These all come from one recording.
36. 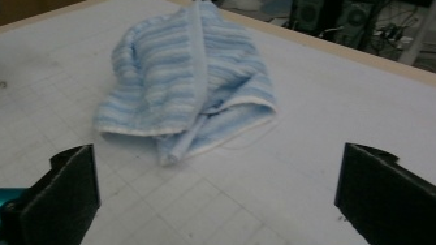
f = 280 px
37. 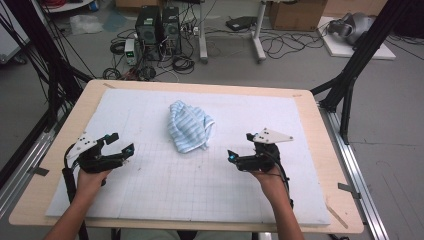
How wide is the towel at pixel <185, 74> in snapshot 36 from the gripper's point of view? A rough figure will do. 17 centimetres.
